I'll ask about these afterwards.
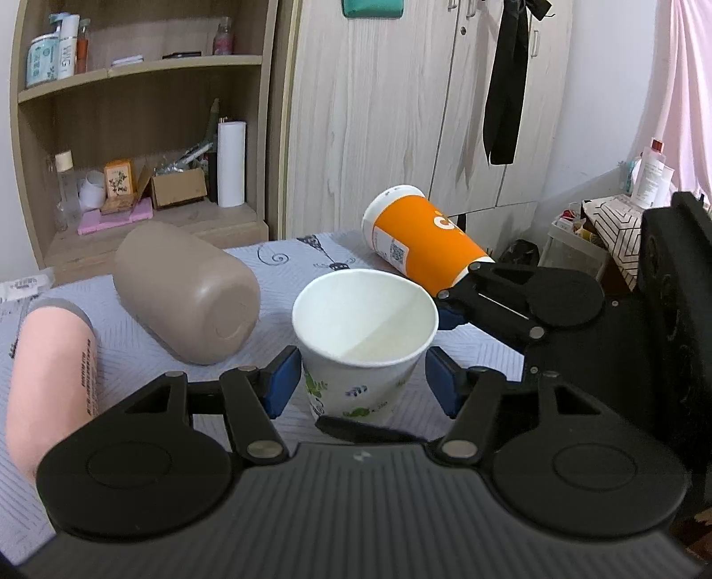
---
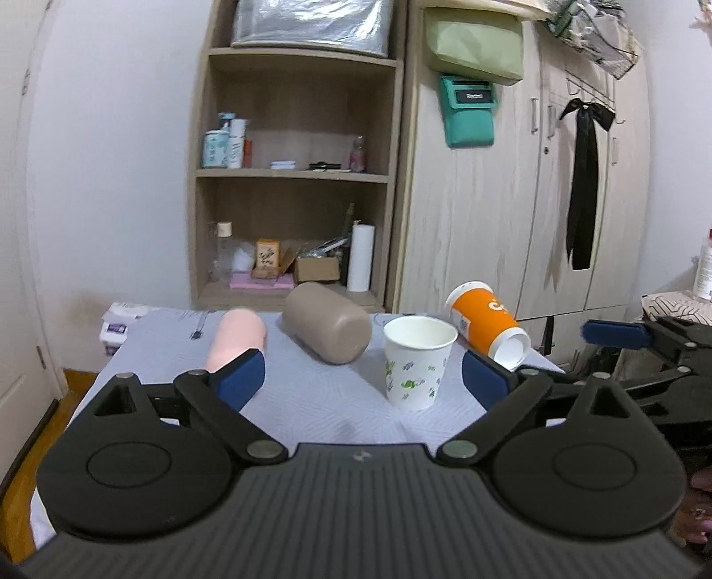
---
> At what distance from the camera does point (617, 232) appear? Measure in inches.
39in.
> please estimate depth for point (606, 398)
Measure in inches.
3in.
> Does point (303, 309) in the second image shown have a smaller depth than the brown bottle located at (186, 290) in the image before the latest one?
No.
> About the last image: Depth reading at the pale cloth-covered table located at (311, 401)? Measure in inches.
13in.
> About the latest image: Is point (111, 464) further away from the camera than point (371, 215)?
No.
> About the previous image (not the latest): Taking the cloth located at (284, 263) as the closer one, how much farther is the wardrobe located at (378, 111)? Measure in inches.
10in.
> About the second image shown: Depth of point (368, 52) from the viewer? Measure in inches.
26in.
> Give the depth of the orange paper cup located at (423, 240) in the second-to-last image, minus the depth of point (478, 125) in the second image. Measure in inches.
-15in.
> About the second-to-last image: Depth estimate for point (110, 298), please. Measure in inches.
10in.
